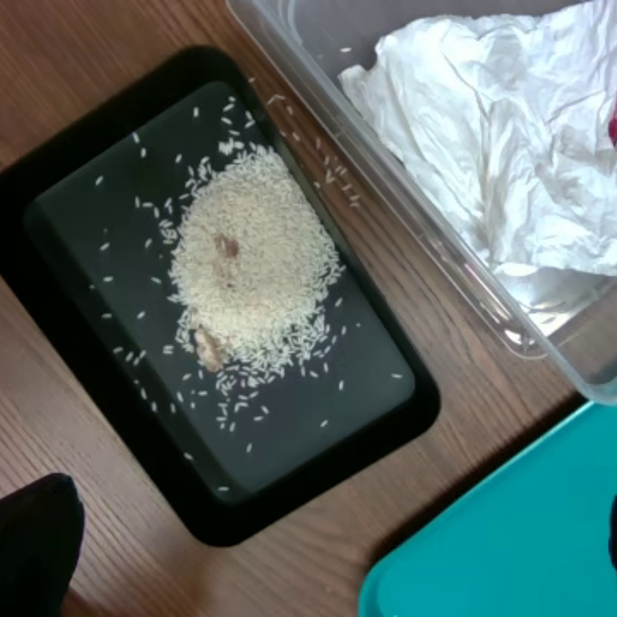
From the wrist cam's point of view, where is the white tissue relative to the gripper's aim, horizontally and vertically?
Needs 77 mm to the right and 42 mm up to point at the white tissue.
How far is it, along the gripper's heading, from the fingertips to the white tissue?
274 mm or so.
